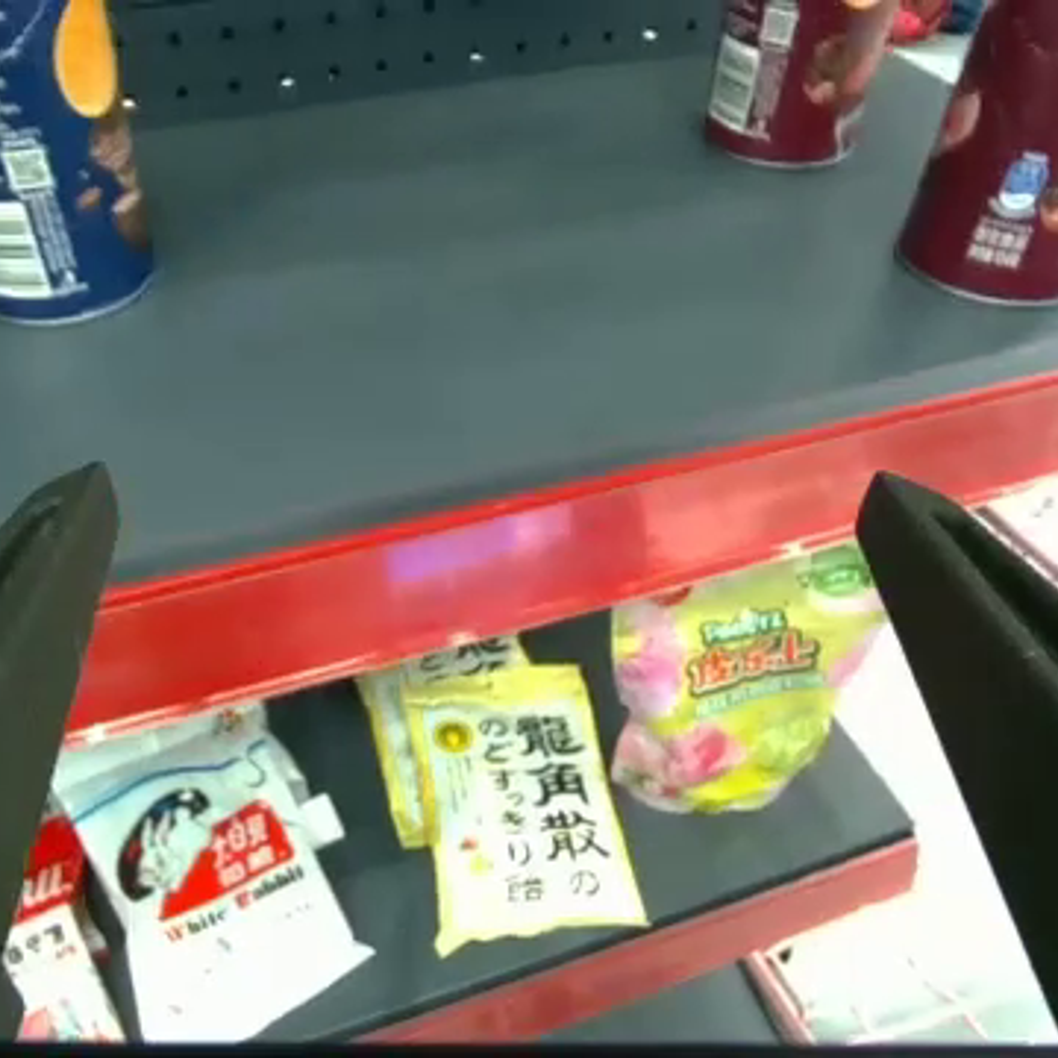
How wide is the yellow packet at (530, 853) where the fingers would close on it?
118 mm
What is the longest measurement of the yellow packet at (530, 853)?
183 mm
